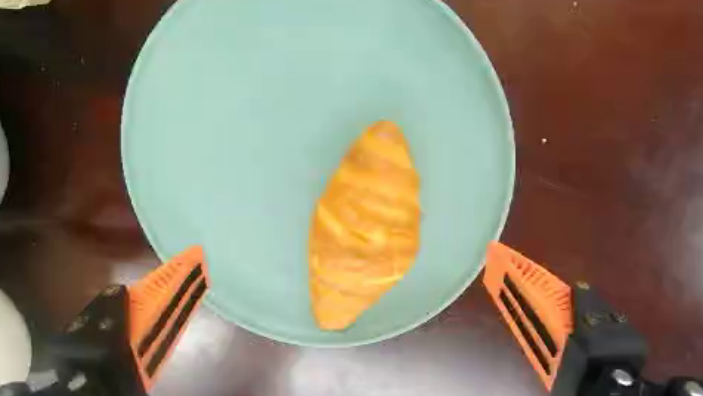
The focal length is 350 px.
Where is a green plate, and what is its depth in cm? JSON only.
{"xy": [229, 95], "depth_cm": 23.0}
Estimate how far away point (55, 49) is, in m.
0.254
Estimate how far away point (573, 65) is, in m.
0.203
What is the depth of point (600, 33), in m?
0.197
